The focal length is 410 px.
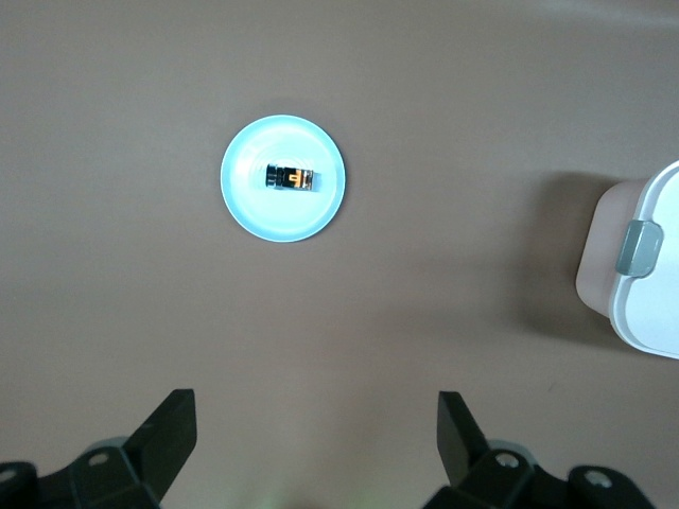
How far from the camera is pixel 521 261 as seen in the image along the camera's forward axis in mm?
635

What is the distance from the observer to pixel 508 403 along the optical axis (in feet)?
2.192

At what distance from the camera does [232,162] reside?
23.99 inches

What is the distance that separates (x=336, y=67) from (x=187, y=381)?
1.800ft

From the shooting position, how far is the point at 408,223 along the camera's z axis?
63.1 cm

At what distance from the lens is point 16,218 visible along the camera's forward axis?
25.36 inches

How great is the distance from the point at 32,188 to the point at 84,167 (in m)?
0.092

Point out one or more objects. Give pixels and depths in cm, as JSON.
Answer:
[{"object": "light blue plate", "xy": [249, 209], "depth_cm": 62.6}, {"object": "orange switch", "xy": [290, 177], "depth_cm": 58.9}, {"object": "white lidded box", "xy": [649, 303], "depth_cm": 48.4}]

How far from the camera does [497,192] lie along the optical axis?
62.2cm

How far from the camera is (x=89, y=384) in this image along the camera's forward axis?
2.232 ft

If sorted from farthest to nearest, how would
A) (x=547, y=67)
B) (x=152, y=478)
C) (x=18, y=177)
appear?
(x=18, y=177) → (x=547, y=67) → (x=152, y=478)

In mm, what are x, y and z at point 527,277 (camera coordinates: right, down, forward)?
(288, 28, 639)

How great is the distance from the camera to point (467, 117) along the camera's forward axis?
1.992ft

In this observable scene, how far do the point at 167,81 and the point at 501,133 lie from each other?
504 millimetres

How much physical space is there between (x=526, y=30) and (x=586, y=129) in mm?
169

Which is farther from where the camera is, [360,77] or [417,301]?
[417,301]

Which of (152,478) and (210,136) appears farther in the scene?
(210,136)

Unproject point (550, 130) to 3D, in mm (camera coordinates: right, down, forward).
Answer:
(308, -191, 607)
